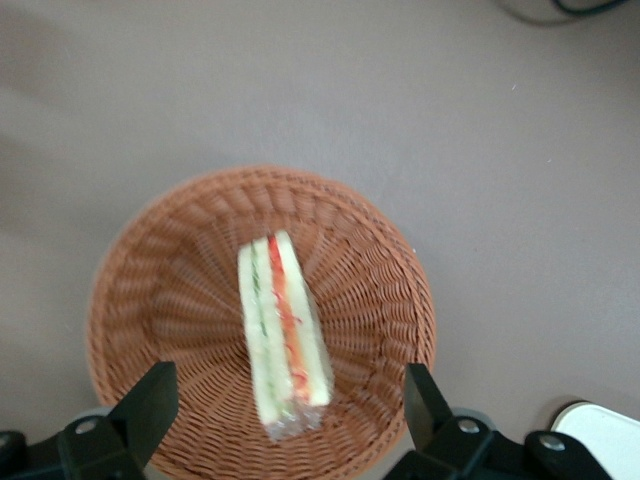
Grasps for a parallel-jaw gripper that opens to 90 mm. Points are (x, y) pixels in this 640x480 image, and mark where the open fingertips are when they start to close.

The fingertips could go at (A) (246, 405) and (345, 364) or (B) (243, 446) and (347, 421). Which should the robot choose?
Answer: A

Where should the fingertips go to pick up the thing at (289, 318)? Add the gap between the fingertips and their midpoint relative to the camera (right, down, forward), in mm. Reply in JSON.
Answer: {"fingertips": [[241, 378], [332, 340]], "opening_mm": 72, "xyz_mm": [-26, 82, 279]}

